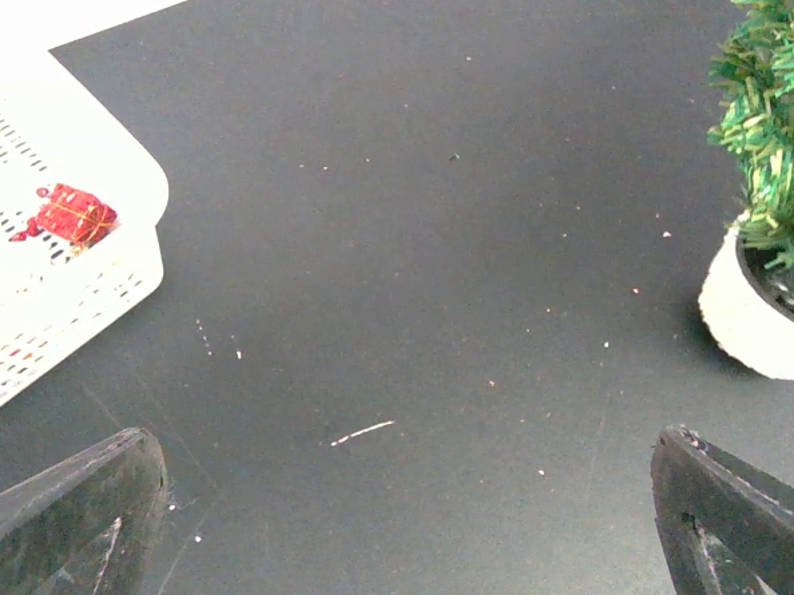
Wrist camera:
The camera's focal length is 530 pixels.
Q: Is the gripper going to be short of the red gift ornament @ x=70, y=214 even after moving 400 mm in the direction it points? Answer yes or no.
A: no
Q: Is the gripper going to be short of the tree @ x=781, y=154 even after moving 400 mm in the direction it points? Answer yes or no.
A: no
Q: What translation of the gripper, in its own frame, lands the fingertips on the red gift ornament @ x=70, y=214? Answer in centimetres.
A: Move the gripper 24.2 cm to the left, 4.6 cm down and 27.3 cm forward.
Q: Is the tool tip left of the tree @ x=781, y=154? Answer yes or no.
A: yes
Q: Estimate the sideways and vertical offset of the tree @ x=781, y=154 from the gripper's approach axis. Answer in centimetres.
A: Aligning the claw with the tree @ x=781, y=154 in gripper coordinates takes 16.1 cm to the right and 2.2 cm up.
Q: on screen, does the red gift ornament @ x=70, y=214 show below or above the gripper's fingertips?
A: The red gift ornament @ x=70, y=214 appears above the gripper's fingertips in the image.
